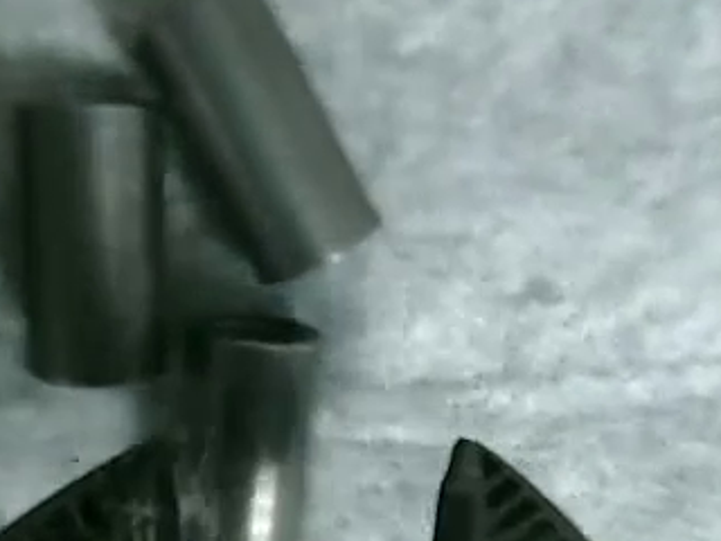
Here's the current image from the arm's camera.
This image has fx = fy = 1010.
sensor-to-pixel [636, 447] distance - 14.8 cm
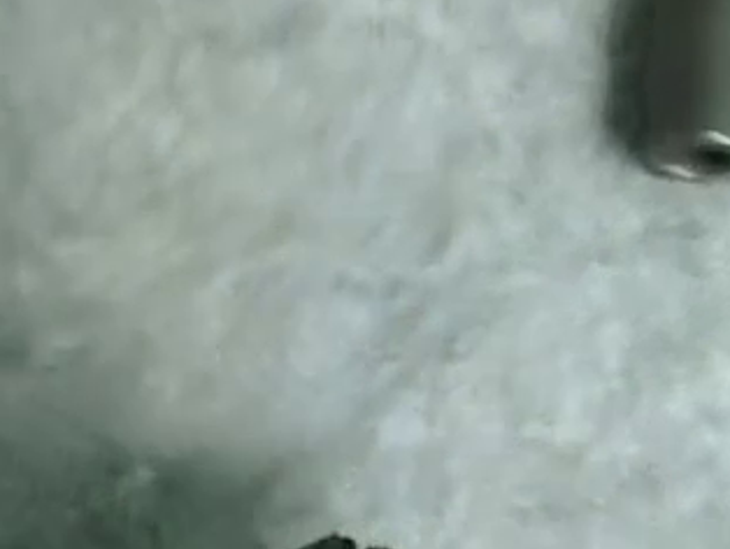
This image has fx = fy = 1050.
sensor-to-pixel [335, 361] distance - 15.6 cm
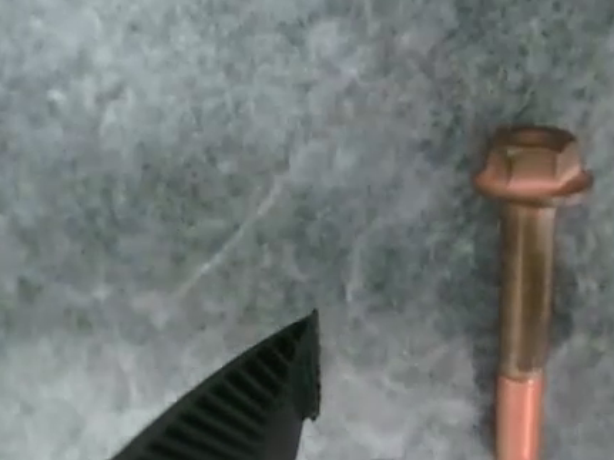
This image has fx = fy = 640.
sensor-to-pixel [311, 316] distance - 13.0 cm
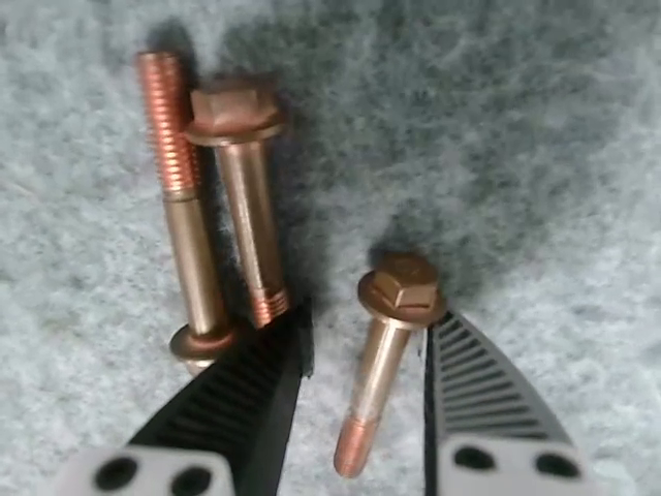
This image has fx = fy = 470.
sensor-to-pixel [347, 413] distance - 12.6 cm
